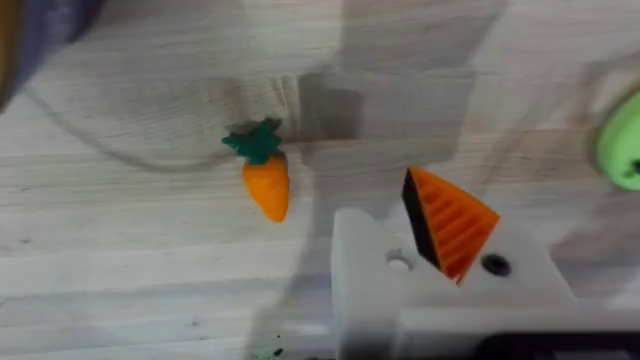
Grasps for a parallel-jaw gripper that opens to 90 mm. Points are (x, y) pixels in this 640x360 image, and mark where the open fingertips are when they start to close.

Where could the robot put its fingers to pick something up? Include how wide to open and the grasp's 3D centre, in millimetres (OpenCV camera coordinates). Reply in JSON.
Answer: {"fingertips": [[236, 185], [302, 152]], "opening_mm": 52, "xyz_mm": [-33, -10, 247]}

